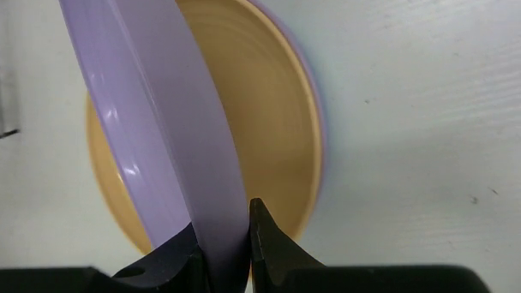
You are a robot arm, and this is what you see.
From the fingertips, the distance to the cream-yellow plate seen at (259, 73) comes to 9.2 cm.
